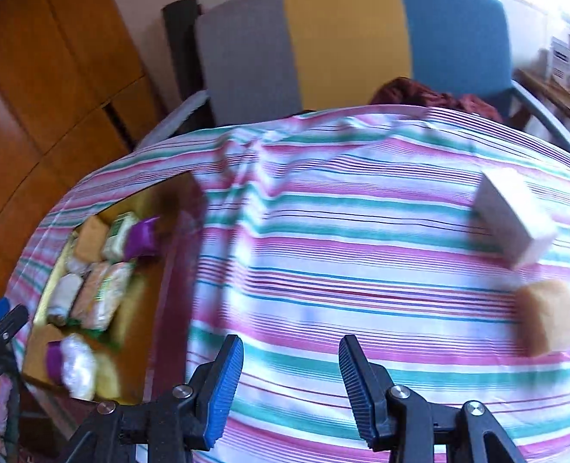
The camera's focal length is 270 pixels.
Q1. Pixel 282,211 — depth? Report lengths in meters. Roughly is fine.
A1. 0.30 meters

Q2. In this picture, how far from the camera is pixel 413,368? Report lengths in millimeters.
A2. 159 millimeters

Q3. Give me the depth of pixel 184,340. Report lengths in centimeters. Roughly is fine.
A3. 21 centimeters

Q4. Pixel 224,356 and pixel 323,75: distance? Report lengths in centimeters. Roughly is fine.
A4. 90 centimeters

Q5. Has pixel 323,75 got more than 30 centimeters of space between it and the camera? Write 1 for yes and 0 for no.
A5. 1

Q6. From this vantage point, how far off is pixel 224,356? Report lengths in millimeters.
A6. 91 millimeters

